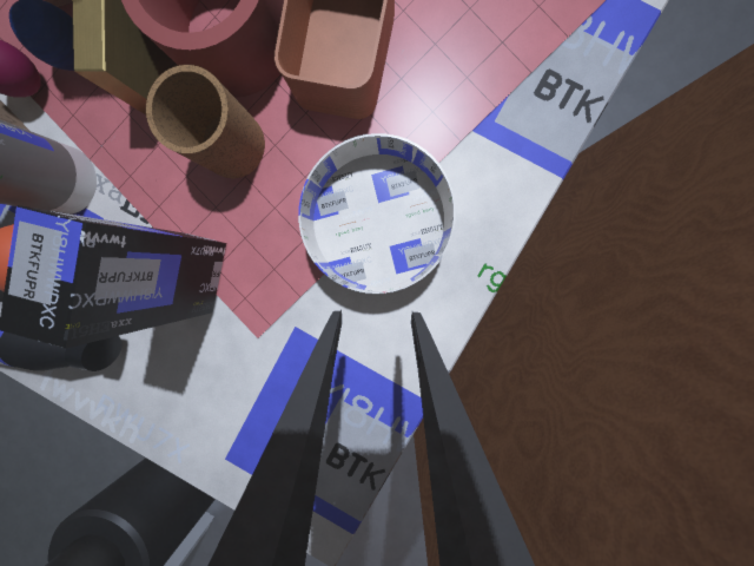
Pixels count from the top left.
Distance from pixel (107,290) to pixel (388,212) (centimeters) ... 17.1 centimetres
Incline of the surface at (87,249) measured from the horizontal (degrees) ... 89°
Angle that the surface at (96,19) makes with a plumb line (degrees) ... 89°
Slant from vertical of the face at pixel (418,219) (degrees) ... 90°
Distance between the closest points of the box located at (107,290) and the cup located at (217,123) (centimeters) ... 5.1 centimetres
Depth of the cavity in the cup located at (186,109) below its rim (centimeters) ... 4.7 centimetres
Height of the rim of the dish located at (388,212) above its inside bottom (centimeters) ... 2.6 centimetres
